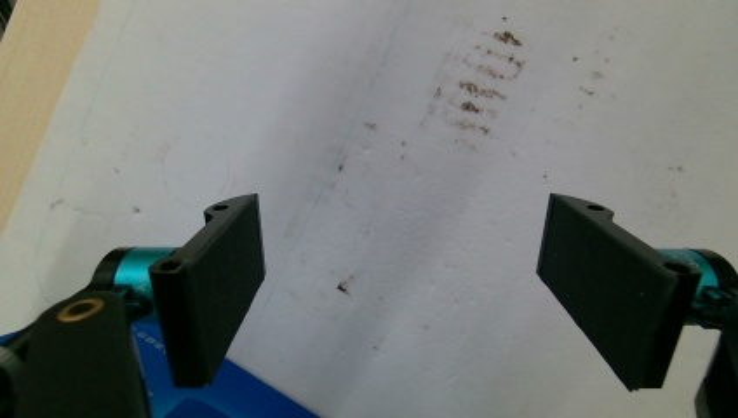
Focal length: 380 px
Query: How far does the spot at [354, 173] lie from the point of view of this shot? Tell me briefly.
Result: Looks like 9.3 in.
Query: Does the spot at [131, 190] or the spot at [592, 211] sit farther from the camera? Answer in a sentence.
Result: The spot at [131, 190] lies farther out.
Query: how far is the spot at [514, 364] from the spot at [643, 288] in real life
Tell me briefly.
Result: Approximately 6.9 in.
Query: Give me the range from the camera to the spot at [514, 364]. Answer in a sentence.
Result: I'd say 8.8 in.
